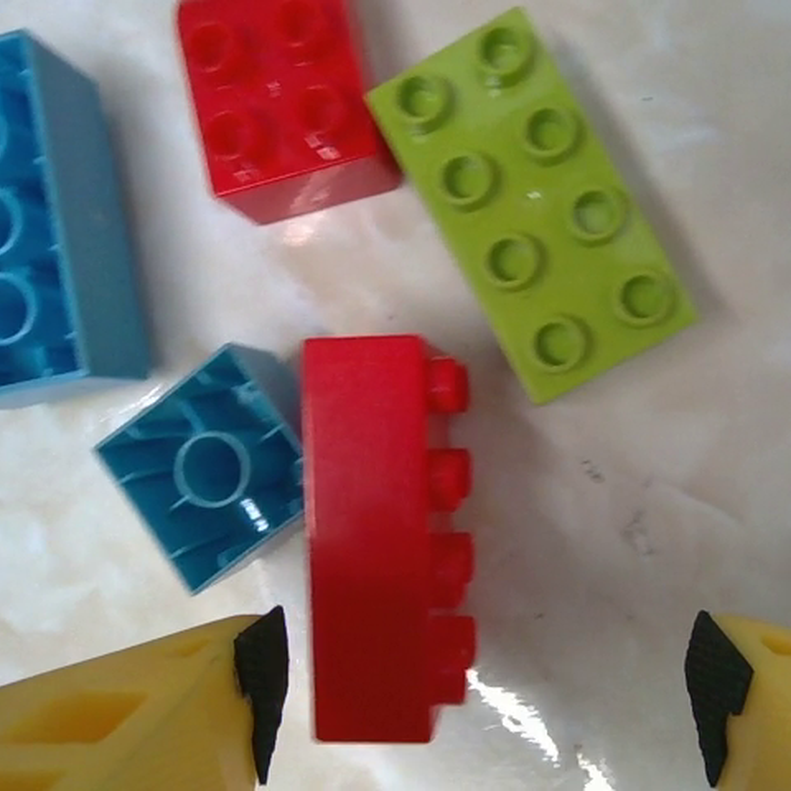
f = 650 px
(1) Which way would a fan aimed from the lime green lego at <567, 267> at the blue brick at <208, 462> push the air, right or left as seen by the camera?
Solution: left
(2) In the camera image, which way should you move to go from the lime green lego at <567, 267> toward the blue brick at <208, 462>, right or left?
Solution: left
